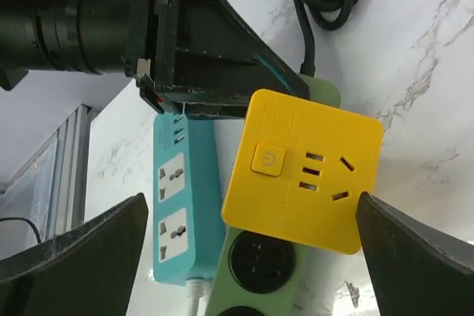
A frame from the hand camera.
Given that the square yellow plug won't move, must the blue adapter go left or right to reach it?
right

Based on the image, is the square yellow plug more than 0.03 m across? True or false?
true

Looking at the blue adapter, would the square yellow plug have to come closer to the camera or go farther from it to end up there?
farther

